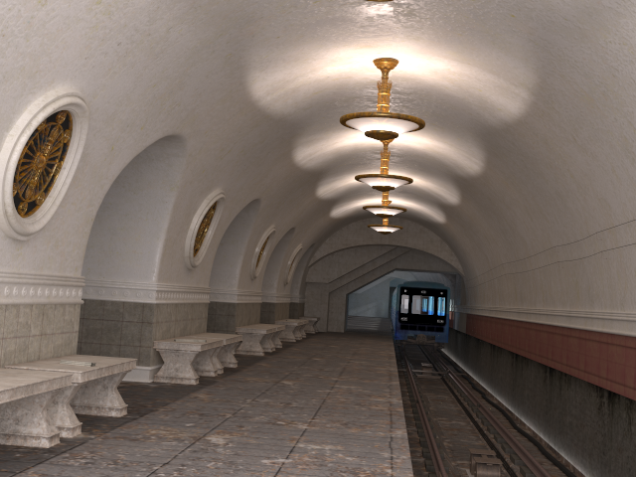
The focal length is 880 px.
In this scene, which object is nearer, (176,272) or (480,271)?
(176,272)

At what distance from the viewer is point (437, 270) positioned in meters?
31.7

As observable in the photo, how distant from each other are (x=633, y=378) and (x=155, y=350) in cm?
571

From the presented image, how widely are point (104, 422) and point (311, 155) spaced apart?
8.63 m

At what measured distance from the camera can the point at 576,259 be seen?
1225 centimetres

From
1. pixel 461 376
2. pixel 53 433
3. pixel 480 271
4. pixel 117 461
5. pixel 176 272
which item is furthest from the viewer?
pixel 461 376

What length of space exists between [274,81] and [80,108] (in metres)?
3.78

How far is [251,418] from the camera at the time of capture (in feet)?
27.4

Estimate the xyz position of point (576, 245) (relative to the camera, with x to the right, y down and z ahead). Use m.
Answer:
(3.54, 0.10, 12.05)

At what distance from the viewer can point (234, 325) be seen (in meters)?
17.0

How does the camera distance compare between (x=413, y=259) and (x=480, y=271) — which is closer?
(x=480, y=271)

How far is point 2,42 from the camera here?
18.1ft

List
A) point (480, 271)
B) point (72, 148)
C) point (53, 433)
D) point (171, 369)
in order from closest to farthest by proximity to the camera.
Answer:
point (53, 433) → point (72, 148) → point (171, 369) → point (480, 271)

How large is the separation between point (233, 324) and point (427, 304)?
19.6 m

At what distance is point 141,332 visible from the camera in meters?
11.0

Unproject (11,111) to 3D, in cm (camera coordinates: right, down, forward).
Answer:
(-212, -88, 608)

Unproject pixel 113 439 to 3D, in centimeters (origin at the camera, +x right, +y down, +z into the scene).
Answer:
(-155, 153, 677)

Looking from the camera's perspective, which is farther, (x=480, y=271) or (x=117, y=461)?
(x=480, y=271)

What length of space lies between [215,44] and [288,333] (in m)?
15.4

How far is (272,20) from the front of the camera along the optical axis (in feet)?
27.3

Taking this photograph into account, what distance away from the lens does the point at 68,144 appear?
23.5 ft

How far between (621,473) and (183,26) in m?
7.05

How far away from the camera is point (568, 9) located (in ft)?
23.1
